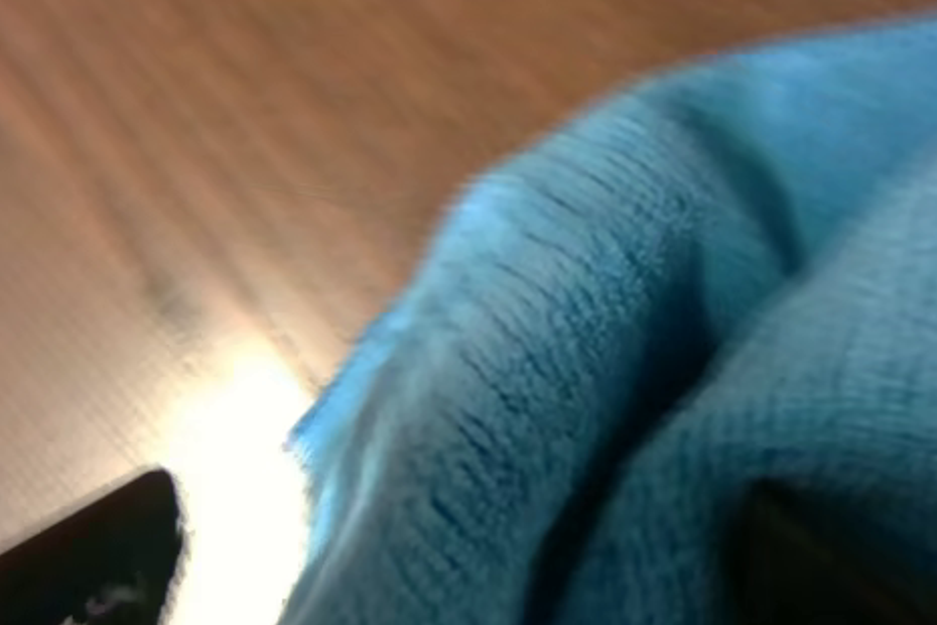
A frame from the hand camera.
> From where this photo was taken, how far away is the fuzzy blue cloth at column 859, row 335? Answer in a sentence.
The camera's distance to the fuzzy blue cloth comes out to 9 cm.
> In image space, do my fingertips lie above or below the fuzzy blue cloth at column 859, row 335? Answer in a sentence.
In the image, the fingertips are below the fuzzy blue cloth at column 859, row 335.
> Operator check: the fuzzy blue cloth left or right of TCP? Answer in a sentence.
The fuzzy blue cloth is positioned to the gripper's right.
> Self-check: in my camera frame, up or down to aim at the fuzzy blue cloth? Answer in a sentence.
To face the fuzzy blue cloth head-on, the arm should shift in its camera frame up.
